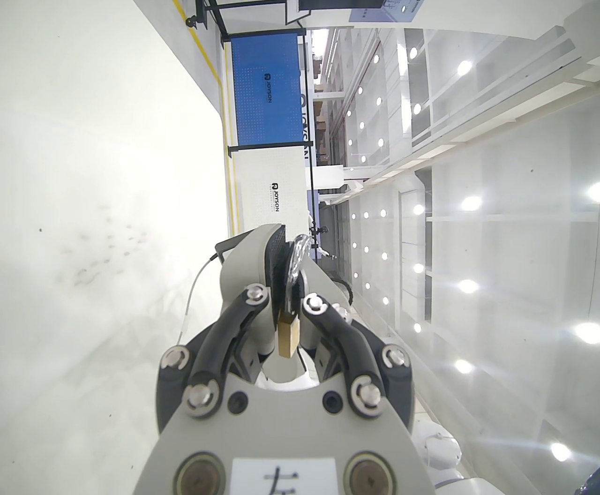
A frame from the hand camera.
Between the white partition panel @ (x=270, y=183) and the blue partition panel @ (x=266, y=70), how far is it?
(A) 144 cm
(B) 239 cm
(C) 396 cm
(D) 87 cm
(A) 144 cm

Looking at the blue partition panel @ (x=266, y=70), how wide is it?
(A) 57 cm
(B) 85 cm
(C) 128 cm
(B) 85 cm

